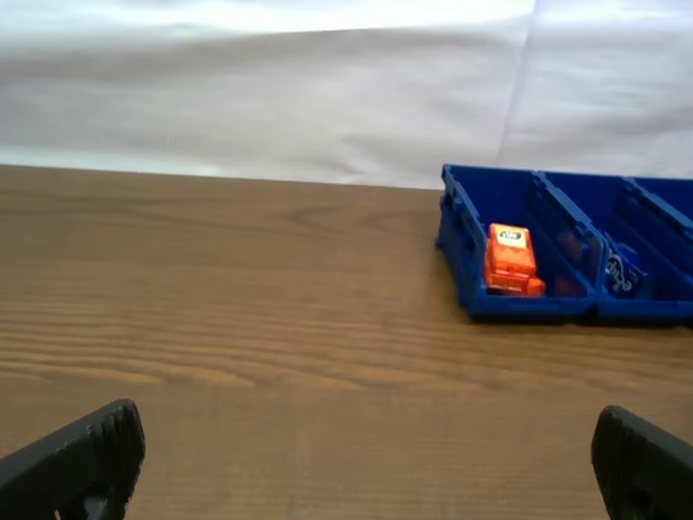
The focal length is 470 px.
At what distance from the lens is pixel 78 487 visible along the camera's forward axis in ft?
0.274

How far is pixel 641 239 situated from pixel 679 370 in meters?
0.141

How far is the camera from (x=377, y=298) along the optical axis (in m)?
0.414

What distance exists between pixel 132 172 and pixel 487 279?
464 mm

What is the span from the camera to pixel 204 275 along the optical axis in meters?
0.426

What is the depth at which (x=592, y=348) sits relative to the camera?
37.4 cm

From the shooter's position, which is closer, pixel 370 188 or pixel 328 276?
pixel 328 276

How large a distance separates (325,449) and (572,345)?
8.73 inches

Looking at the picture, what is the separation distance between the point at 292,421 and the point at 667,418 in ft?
0.848

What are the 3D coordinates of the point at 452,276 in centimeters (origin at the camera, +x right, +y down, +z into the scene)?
(10.3, 1.6, 44.9)

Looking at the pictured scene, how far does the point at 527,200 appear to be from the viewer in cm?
47.5

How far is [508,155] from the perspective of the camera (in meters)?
0.598

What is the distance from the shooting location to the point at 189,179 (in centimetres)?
60.1

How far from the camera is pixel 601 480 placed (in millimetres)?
88

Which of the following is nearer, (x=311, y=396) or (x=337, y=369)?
(x=311, y=396)

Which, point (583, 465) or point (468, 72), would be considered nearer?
point (583, 465)

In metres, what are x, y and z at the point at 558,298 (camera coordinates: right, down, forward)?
(0.168, 0.030, 0.366)
